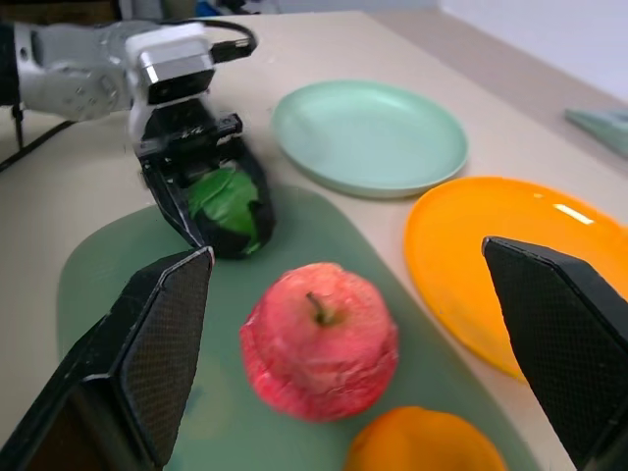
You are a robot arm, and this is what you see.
### Please tell me the depth of point [246, 442] as seen from the camera.
19.7 centimetres

### I'm checking: point [356, 287] further than 8 centimetres from the camera? Write 1 for yes and 0 for no.
1

### Can you tell me whether point [303, 295] or point [173, 415] is closer to the camera?
point [173, 415]

### Point [555, 340] to point [356, 287], how far?
12.9 centimetres

